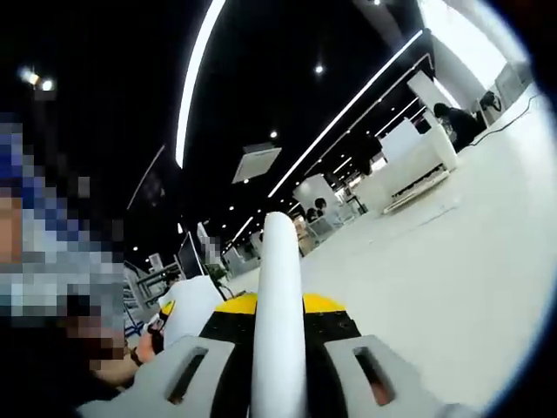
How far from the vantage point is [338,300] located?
0.237 metres

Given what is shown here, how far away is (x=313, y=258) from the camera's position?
695 millimetres

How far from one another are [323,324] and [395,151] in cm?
88.6

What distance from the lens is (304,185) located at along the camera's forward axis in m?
5.964

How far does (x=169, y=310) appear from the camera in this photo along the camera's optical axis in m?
0.349

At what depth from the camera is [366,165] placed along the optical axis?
245.0 cm

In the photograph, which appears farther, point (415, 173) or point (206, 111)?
point (206, 111)

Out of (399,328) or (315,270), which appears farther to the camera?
(315,270)

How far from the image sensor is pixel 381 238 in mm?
380

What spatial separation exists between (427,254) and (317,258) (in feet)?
1.630

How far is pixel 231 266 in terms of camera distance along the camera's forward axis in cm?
399.3

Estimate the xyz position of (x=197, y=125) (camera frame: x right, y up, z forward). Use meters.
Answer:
(-1.218, 1.265, 2.315)

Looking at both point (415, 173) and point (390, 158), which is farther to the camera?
point (390, 158)

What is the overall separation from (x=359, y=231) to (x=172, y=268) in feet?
16.295

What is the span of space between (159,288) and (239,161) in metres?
4.461

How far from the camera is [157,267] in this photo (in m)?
3.961

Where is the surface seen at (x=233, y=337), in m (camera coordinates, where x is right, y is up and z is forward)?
(-0.020, -0.055, 0.065)

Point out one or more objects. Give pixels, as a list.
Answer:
- counter (452, 261)
